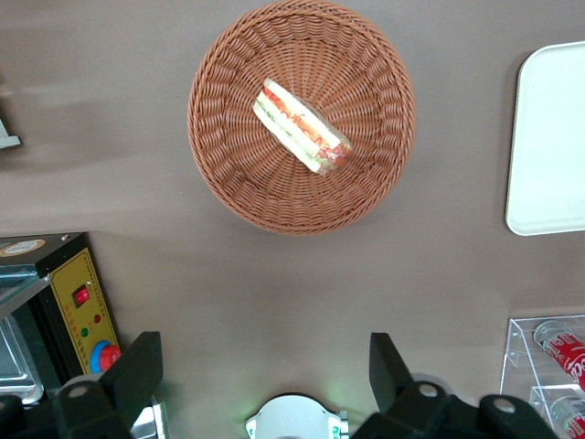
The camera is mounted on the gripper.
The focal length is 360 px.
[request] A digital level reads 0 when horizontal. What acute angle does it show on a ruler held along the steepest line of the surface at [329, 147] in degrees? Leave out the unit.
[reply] 20
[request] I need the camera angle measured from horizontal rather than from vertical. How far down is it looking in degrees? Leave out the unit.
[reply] 70
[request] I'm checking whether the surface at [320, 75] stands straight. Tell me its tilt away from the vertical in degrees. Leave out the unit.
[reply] 85
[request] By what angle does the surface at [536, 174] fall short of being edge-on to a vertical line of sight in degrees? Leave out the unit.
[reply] 89
